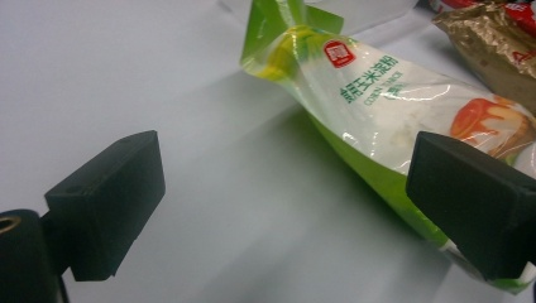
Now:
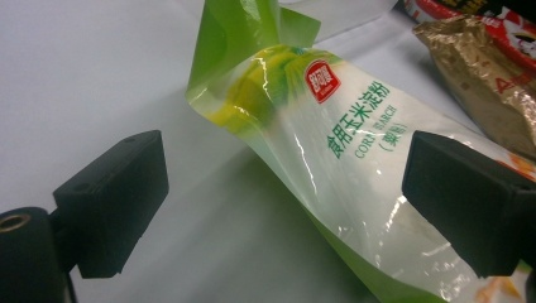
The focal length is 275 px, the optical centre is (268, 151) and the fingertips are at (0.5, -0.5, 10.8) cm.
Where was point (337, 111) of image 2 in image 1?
[351, 75]
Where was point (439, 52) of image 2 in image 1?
[457, 36]
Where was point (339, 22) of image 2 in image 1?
[362, 18]
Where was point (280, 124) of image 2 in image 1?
[302, 74]
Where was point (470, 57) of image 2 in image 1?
[487, 36]
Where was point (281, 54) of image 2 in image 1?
[303, 31]
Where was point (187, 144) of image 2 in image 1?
[237, 109]
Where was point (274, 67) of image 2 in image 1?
[299, 38]
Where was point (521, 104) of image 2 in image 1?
out of view
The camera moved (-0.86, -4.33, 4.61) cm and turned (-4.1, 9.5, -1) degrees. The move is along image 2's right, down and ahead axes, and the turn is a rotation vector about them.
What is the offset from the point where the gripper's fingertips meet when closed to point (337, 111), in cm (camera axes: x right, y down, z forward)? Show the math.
In image 1: (351, 75)
Lens distortion: small
Corrected for the turn = (351, 75) rotated by (4.1, -9.5, 1) degrees = (306, 58)
Parallax in y = 58 - 111 = -53 px
Pixels from centre = 58 - 151 = -93 px
Depth = (focal length × move down - pixels from centre × move ahead) / parallax = (275 × (-4.33) - (-93) × 4.61) / (-53) = (-1190.75 - (-428.73)) / (-53) = -762.02 / (-53) = 14.4 cm
Right of the camera = (x - centre x) × depth / focal length = (337 - 268) × 14.4 / 275 = 3.6 cm
Down from the camera = (y - centre y) × depth / focal length = (111 - 151) × 14.4 / 275 = -2.1 cm
From the fingertips = (right, down, depth) - fingertips = (3.6, -2.1, 14.4) - (0.5, -0.5, 10.8) = (3.1, -1.6, 3.6) cm
Between the fingers? no
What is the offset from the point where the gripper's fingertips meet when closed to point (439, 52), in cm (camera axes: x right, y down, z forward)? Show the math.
In image 1: (457, 36)
Lens distortion: small
Corrected for the turn = (457, 36) rotated by (4.1, -9.5, 1) degrees = (403, 27)
Parallax in x = 403 - 439 = -36 px
Pixels from centre = 403 - 268 = 135 px
Depth = (focal length × move right - pixels from centre × move ahead) / parallax = (275 × (-0.86) - 135 × 4.61) / (-36) = (-236.5 - 622.35) / (-36) = -858.85 / (-36) = 23.9 cm
Right of the camera ≈ 15.1 cm
Down from the camera ≈ -8.7 cm
From the fingertips = (right, down, depth) - fingertips = (15.1, -8.7, 23.9) - (0.5, -0.5, 10.8) = (14.6, -8.2, 13.1) cm
Between the fingers? no
